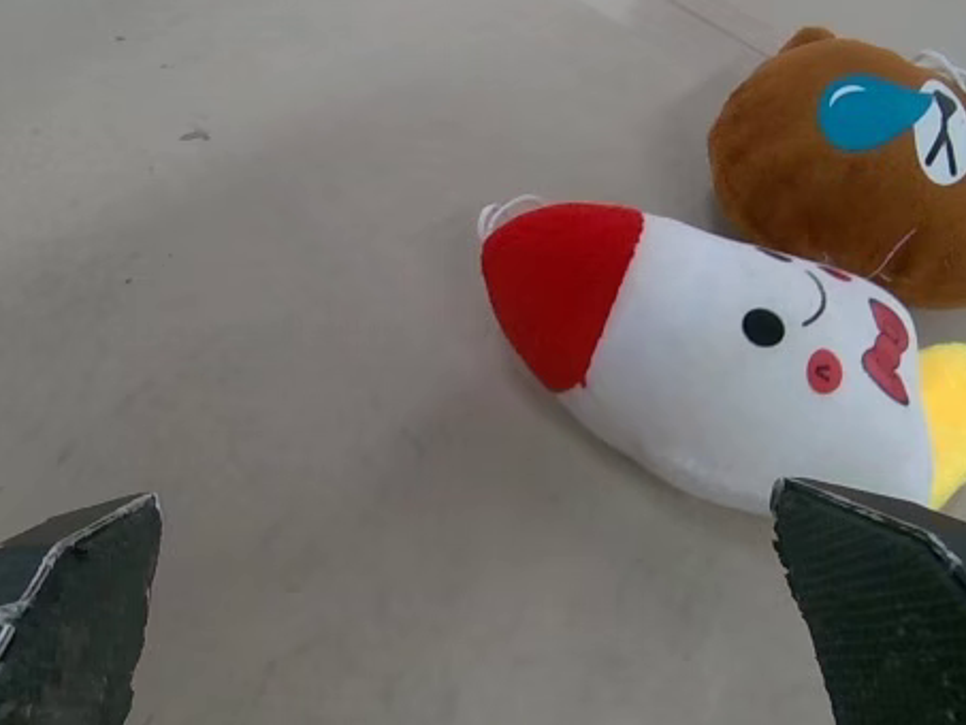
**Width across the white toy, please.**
57mm

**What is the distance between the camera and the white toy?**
177mm

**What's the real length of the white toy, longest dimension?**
99mm

